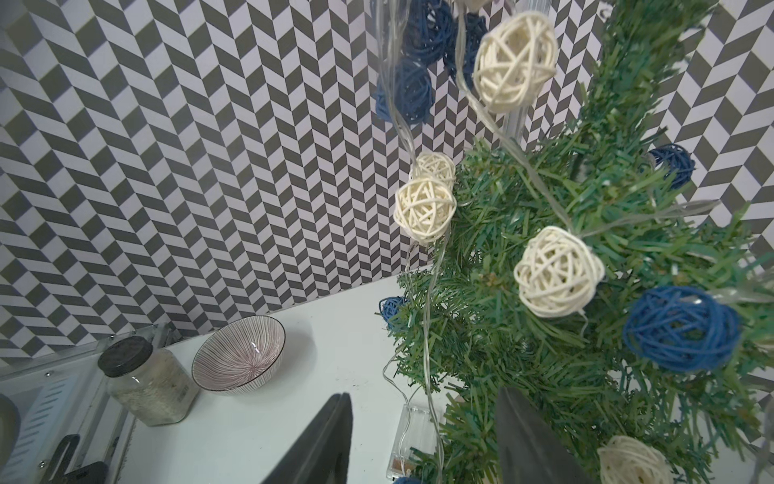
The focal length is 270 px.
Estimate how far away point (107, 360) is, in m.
0.292
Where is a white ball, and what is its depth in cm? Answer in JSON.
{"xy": [571, 266], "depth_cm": 10.9}
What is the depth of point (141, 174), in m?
0.366
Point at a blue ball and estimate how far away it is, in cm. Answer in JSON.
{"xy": [681, 330], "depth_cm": 10.7}
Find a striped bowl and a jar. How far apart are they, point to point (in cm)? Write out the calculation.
Striped bowl: at (238, 358), depth ≈ 40.4 cm
Jar: at (151, 385), depth ≈ 31.3 cm
Offset in the image plane ≈ 4.9 cm
Depth offset = 40.4 − 31.3 = 9.1 cm
Total distance = √(offset in the image plane² + depth offset²) = √(4.9² + 9.1²) = 10.3 cm
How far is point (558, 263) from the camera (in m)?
0.113
